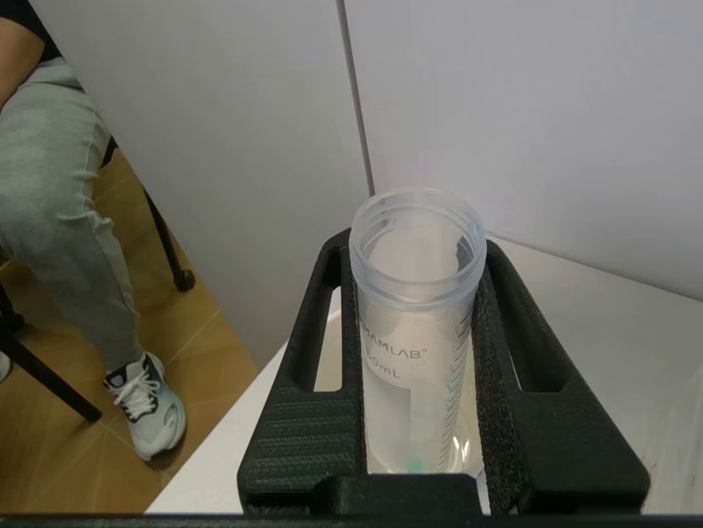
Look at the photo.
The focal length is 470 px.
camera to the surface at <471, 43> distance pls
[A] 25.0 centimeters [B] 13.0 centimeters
A
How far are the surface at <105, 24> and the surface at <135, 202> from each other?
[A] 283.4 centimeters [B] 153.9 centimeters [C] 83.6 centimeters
B
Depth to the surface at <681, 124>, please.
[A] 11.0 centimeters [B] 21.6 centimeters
B
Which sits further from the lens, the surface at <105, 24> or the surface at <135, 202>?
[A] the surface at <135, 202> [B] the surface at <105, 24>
A
